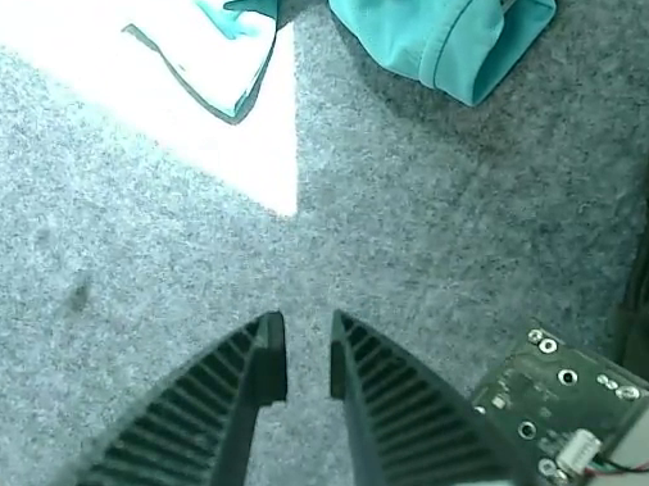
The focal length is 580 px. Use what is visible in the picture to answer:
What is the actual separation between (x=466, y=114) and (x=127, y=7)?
0.576ft

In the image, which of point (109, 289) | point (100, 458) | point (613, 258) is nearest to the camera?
point (100, 458)

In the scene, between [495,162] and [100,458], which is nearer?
[100,458]

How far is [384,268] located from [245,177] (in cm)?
8.1

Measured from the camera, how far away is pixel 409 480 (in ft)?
0.276

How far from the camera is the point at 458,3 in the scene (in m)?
0.226

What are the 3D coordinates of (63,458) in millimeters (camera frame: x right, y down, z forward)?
(-129, 107, 288)

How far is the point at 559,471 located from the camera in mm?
154

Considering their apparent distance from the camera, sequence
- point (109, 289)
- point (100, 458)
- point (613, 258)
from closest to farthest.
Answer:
point (100, 458)
point (613, 258)
point (109, 289)

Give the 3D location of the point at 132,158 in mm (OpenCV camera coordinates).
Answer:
(-97, -43, 292)

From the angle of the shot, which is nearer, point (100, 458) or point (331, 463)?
point (100, 458)

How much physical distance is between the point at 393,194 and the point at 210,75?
105 millimetres

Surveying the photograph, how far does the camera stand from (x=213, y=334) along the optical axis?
28.3 centimetres

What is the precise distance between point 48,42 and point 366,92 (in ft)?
0.552

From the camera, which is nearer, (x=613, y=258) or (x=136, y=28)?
(x=613, y=258)

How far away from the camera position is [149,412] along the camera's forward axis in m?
0.098

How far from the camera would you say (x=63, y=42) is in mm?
299

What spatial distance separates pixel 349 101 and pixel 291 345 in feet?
0.397

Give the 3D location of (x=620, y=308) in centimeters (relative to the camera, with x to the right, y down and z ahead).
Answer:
(13.2, 2.9, 26.2)

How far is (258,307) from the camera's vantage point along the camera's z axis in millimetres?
281

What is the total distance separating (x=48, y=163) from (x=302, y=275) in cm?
14.4

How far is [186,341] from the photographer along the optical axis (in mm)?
284

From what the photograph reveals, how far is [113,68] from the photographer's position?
11.62 inches
